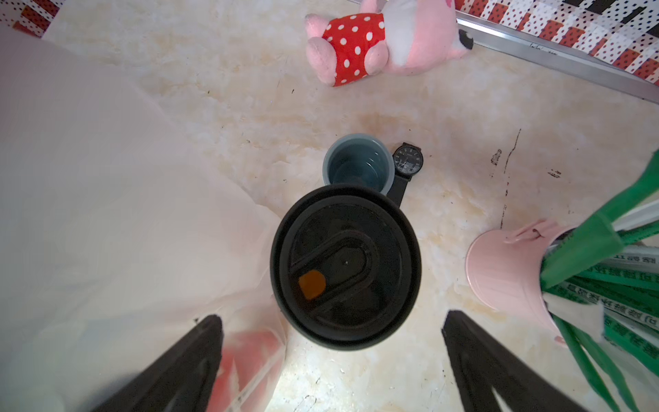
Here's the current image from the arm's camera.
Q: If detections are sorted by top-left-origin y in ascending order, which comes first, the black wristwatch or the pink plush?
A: The pink plush
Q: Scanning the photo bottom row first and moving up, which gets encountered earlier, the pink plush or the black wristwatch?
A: The black wristwatch
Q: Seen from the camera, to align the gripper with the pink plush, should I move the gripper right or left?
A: Right
